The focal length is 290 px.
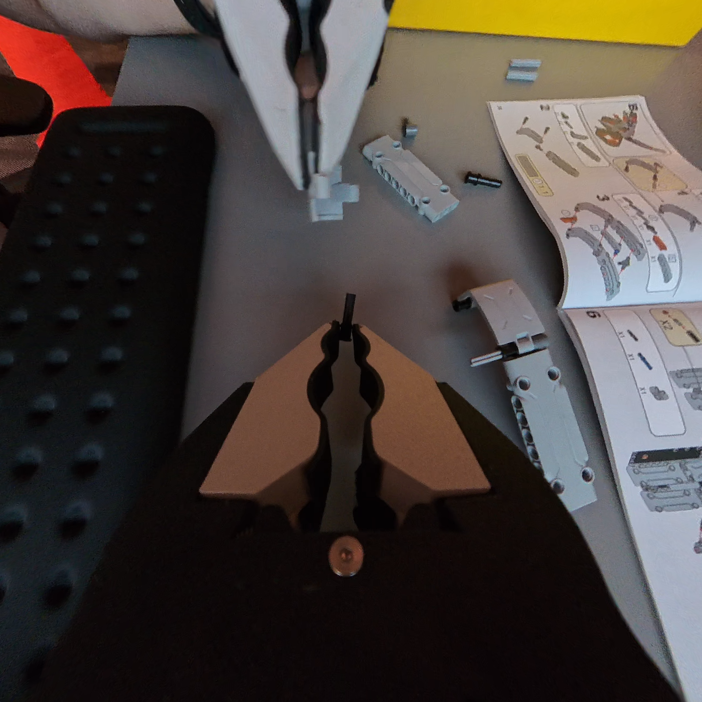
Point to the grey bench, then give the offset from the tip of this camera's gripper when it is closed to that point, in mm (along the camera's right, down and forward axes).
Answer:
(265, 273), offset (-49, -33, 22)

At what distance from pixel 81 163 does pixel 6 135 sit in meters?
0.320

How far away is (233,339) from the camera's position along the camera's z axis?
162 mm

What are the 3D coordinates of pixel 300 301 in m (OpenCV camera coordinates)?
(-0.029, -0.029, 0.171)

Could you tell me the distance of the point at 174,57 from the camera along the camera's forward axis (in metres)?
0.235

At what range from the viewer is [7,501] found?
4.56 inches

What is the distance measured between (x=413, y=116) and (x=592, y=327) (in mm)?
195

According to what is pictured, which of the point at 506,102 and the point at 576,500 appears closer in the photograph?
the point at 576,500

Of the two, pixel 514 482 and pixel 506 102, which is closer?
pixel 514 482

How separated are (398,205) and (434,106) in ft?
0.334

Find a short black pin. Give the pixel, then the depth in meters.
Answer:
[348, 311], 0.144 meters

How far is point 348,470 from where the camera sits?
0.143 metres

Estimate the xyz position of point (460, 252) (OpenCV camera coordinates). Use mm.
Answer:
(69, -62, 185)

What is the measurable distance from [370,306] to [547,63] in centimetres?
27.6

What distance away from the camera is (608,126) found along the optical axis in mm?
222

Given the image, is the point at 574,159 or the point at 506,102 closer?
the point at 574,159

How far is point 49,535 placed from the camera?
0.370ft

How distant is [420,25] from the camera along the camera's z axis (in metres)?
0.252

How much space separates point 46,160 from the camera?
0.171 meters
